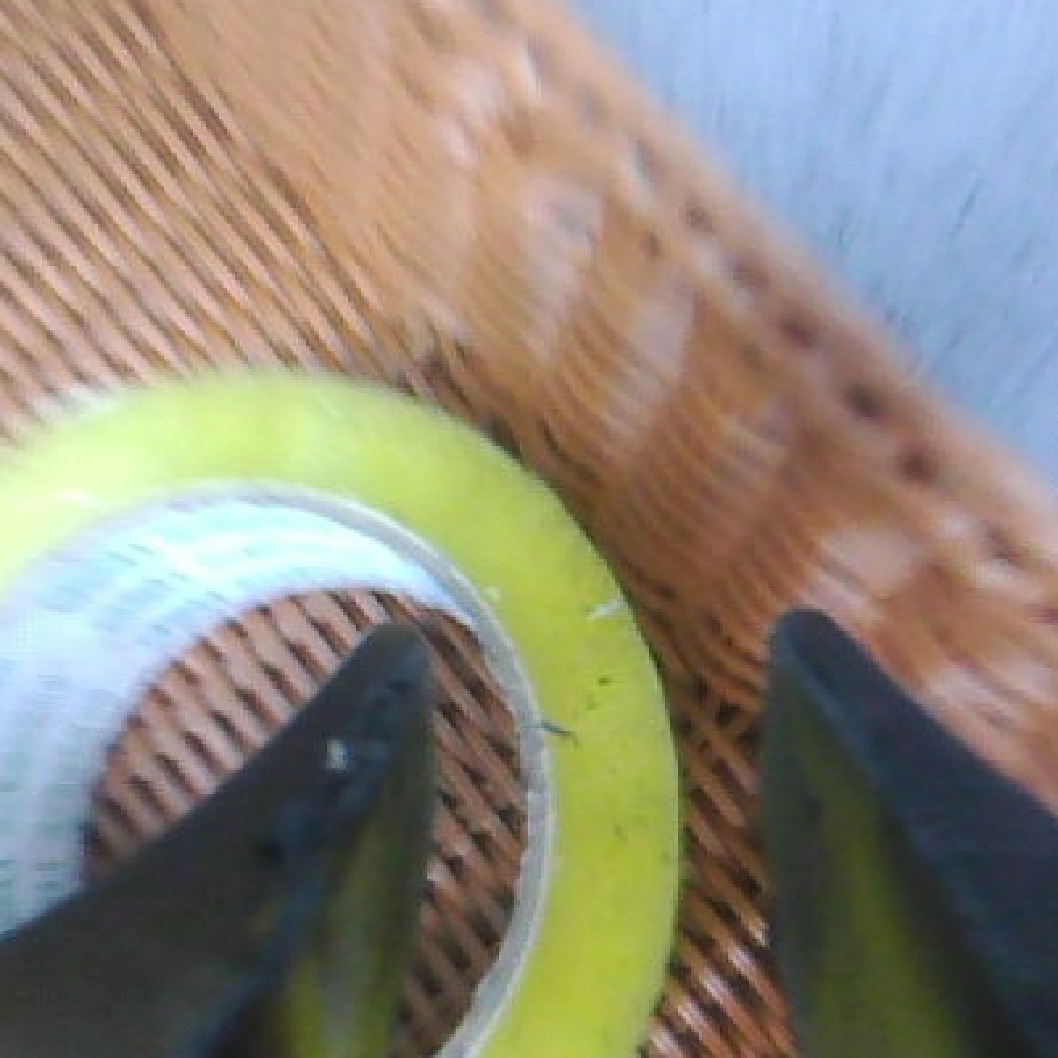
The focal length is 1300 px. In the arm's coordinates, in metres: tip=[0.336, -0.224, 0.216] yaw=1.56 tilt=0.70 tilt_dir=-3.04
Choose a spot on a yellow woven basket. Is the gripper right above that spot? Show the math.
Yellow woven basket: pixel (120, 101)
Going straight down, the gripper lands at: (600, 792)
Gap right in the picture ≈ -0.091 m
Gap up in the picture ≈ 0.121 m
Picture right, in the arm's axes = (cos(yaw), sin(yaw)) = (cos(1.56), sin(1.56)) = (0.011, 1.000)
Picture up, in the arm's axes = (-sin(yaw), cos(yaw)) = (-1.000, 0.011)
Move = gap right × picture right + gap up × picture up = -0.091 × (0.011, 1.000) + 0.121 × (-1.000, 0.011) = (-0.122, -0.090) m
Goal = tip + move = (0.336, -0.224) + (-0.122, -0.090) = (0.214, -0.314) m
Length of the move = √((-0.122)² + (-0.090)²) = 0.152 m
Lined up (within 0.02 m)? 0.152 ≥ 0.02, so no
